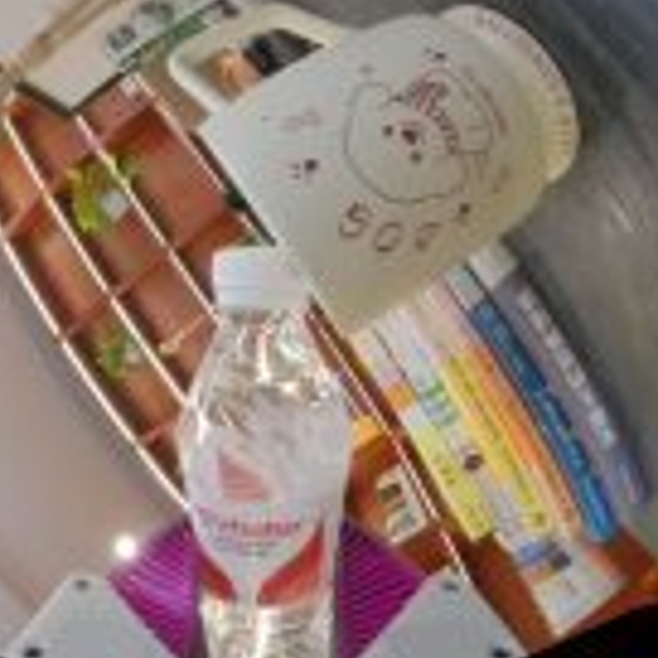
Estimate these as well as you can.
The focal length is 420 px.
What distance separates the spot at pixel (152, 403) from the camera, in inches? Around 95.9 in.
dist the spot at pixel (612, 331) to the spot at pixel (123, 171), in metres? Around 2.433 m, point to point.
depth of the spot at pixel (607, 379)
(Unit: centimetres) Somewhere near 19.4 cm.
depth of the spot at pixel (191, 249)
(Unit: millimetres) Its depth is about 2308 mm.
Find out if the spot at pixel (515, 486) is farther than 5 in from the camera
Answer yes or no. Yes.
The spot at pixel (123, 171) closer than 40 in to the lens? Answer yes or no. No.
